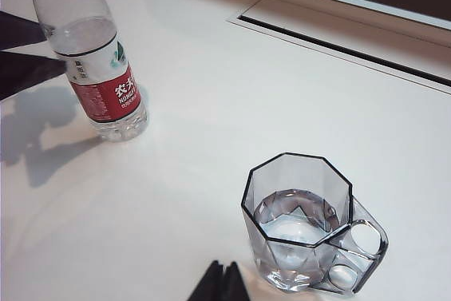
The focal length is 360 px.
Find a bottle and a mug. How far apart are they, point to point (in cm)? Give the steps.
Bottle: at (88, 50), depth ≈ 34.7 cm
Mug: at (298, 214), depth ≈ 33.7 cm
Gap in the image plane ≈ 25.2 cm
Depth gap = 34.7 − 33.7 = 1.0 cm
Total distance = √(gap in the image plane² + depth gap²) = √(25.2² + 1.0²) = 25.2 cm
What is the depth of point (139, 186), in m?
0.395
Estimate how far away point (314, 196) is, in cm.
31.4
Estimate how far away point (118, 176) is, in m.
0.406
